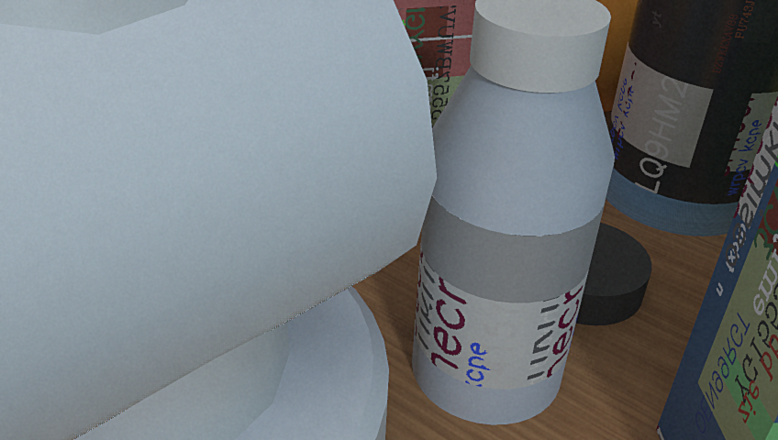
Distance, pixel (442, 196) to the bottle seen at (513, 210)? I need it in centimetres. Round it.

approximately 2 cm

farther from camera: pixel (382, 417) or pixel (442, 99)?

pixel (442, 99)

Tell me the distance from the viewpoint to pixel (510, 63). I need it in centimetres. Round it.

approximately 17 cm

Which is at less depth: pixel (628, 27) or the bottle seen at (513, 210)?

the bottle seen at (513, 210)

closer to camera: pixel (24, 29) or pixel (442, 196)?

pixel (24, 29)

